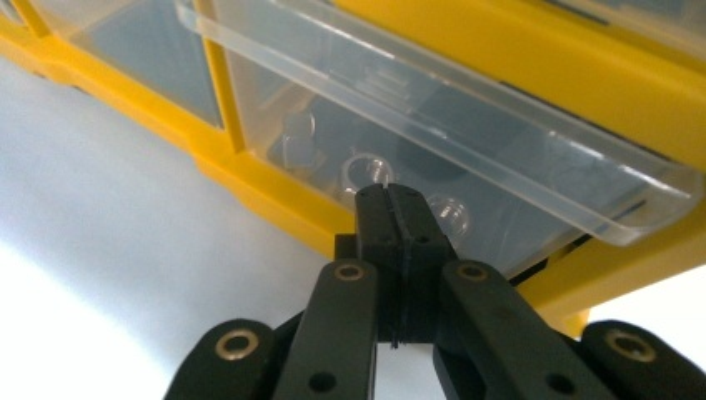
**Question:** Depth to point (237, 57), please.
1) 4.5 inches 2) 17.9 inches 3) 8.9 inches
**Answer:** 1)

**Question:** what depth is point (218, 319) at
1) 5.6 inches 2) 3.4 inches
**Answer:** 1)

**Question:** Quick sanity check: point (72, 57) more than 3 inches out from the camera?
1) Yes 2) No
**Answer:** 1)

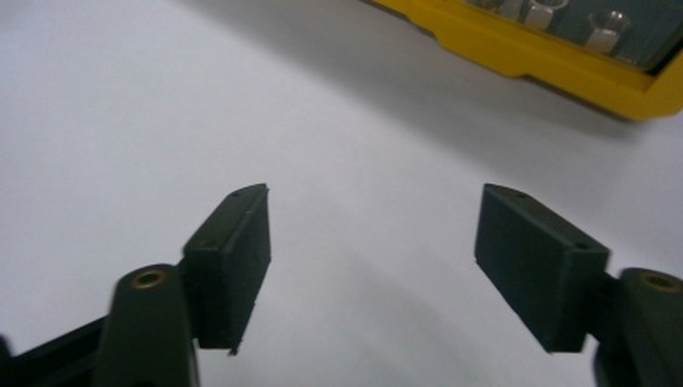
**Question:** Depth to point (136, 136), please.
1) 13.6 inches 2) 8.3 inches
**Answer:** 2)

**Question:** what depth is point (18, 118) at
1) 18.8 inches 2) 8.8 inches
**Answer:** 2)

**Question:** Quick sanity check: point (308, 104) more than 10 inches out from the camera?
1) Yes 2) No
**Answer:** 2)

